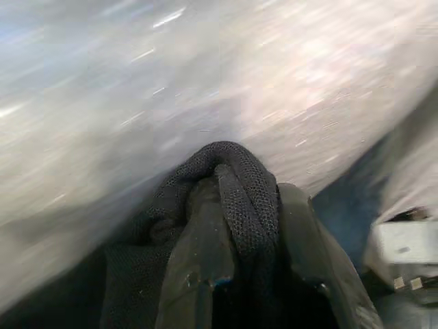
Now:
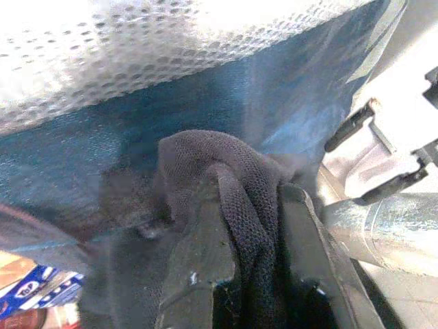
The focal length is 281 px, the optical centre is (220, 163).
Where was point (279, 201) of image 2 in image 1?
on the gripper
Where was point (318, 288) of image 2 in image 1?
on the gripper
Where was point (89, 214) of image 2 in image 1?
out of view
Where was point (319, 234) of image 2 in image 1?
on the gripper
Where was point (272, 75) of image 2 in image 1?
hidden
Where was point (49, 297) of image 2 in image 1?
out of view
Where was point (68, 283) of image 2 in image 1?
out of view
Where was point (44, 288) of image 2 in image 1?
out of view
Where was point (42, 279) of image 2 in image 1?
out of view
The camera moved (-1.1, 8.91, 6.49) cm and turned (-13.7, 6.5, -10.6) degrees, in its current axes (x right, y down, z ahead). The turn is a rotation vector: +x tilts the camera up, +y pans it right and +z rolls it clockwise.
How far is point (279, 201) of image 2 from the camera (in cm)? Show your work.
Match in image 1: it moves with the camera, so can't triangulate
Estimated depth ≈ 7.6 cm
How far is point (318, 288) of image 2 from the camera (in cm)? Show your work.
Match in image 1: it moves with the camera, so can't triangulate
Estimated depth ≈ 5.5 cm
